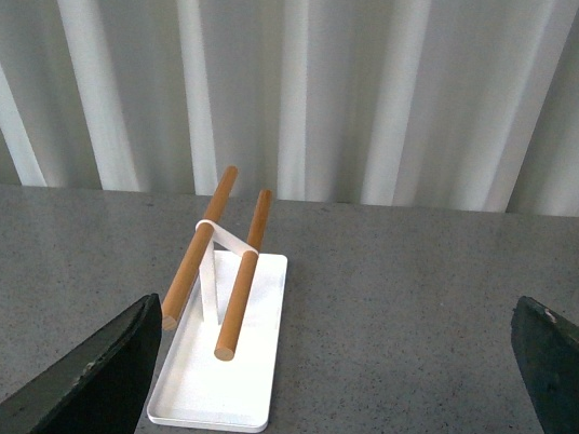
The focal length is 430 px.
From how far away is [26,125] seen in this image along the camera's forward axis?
2.192 feet

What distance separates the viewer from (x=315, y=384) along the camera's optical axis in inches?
16.15

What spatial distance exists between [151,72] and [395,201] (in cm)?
43.3

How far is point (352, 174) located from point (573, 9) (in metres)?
0.363

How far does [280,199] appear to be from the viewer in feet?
2.399

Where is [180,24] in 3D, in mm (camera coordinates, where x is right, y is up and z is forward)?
(-145, 258, 578)

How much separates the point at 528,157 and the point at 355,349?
1.538ft

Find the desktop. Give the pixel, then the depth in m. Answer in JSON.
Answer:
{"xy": [402, 313], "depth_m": 0.498}

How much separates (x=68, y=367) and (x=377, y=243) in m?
0.574

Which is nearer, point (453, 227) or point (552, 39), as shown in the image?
point (552, 39)

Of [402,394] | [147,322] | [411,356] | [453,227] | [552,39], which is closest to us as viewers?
[147,322]

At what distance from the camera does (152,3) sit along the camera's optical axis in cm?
59.5

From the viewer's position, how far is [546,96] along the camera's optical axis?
0.628 m

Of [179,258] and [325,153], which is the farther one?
[325,153]

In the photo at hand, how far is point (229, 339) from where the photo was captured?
1.007 ft

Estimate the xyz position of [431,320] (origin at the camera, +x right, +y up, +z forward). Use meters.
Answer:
(0.163, -0.119, 0.491)

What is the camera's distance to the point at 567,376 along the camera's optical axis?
0.263 feet

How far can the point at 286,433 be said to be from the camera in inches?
14.40
